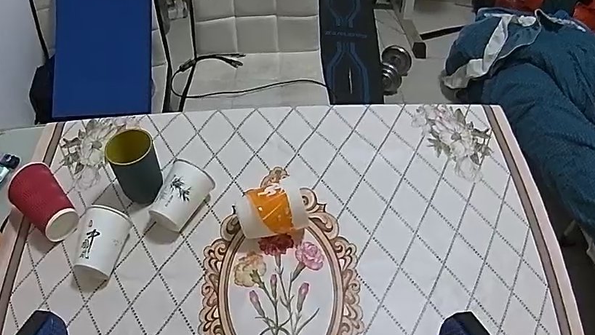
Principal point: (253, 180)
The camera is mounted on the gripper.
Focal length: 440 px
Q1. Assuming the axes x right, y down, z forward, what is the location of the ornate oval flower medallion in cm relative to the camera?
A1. (3.4, 17.7, 56.1)

